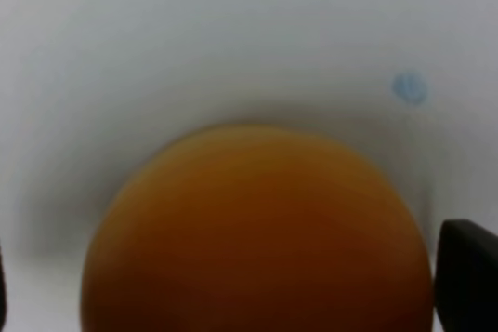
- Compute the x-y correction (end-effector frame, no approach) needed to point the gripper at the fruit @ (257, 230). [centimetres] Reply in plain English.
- Move the gripper 0.8 cm right and 1.2 cm up.
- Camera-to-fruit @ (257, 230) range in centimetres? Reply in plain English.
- Roughly 10.7 cm from the viewpoint.
